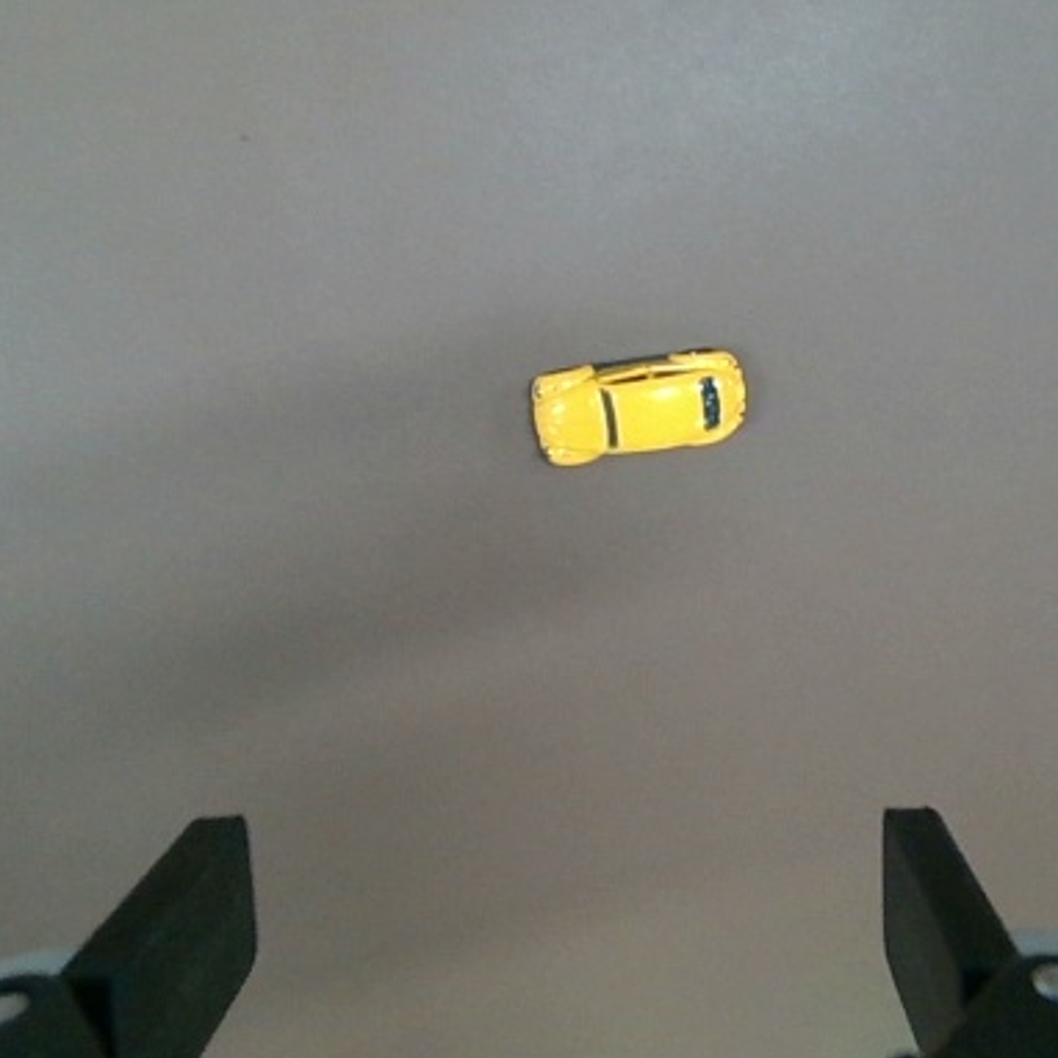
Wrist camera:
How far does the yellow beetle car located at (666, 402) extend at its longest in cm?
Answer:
Around 10.6 centimeters, longest side.
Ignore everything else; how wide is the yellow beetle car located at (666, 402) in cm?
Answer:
roughly 4.4 centimeters
